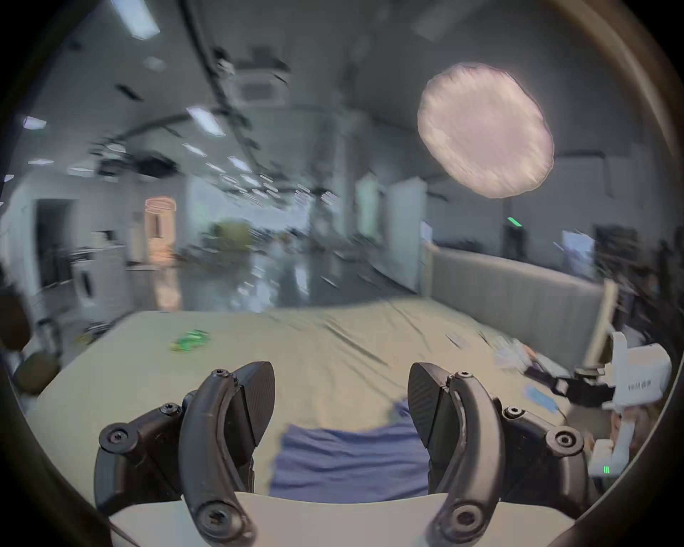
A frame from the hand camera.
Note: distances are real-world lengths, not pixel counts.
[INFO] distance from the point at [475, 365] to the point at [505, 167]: 46 inches.
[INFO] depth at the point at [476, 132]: 34 inches.
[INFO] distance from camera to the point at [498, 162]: 35 inches.
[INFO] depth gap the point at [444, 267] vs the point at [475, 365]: 24 inches.
